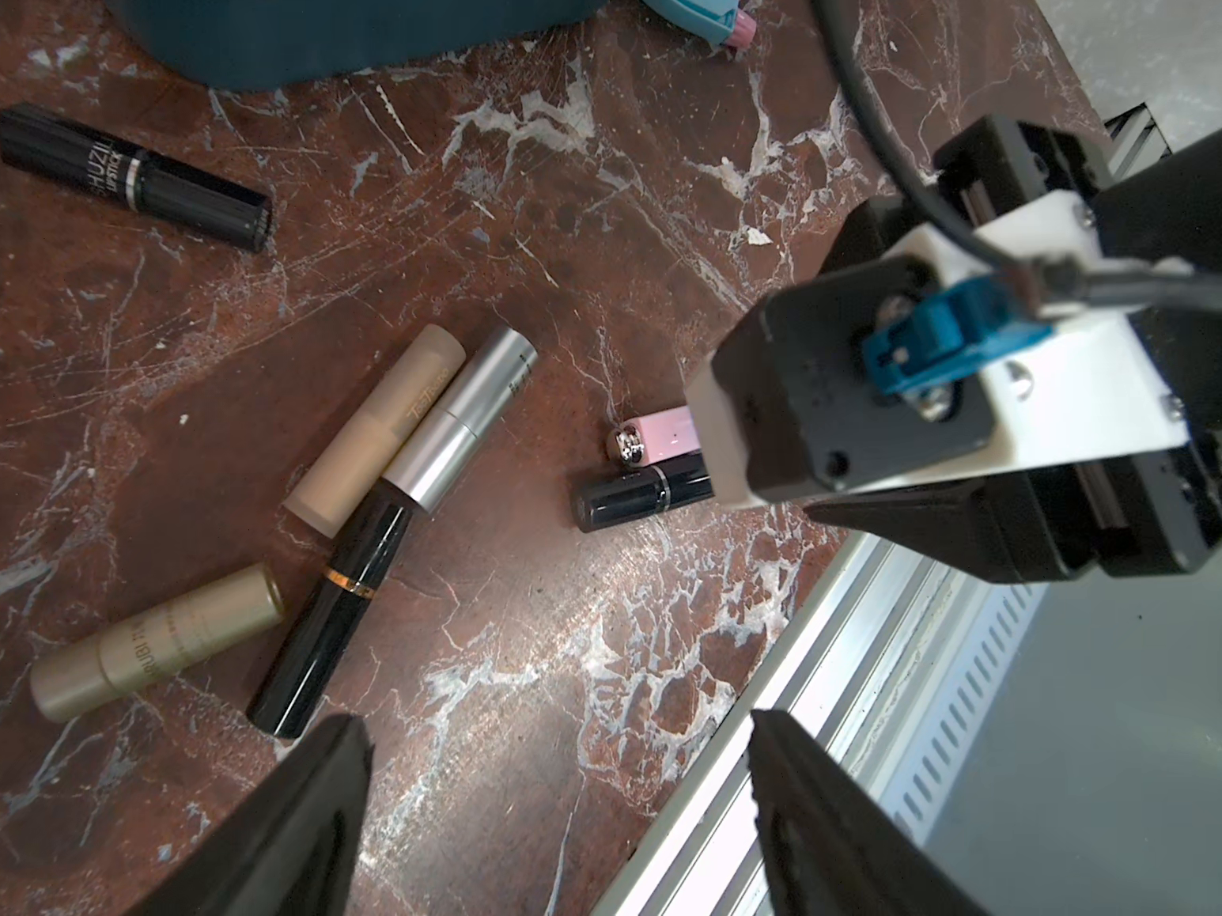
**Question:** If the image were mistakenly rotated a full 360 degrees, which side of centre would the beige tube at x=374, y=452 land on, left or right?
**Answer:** Left

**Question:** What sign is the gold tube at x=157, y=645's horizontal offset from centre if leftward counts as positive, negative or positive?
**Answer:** Positive

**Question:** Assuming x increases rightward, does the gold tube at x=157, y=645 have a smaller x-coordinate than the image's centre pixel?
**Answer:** Yes

